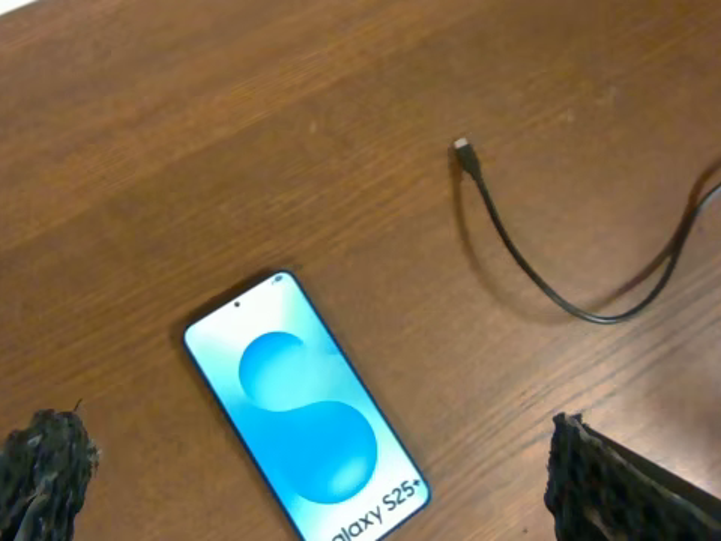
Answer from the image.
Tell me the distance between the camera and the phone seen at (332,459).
27.4cm
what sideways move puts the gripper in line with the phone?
right: 0.3cm
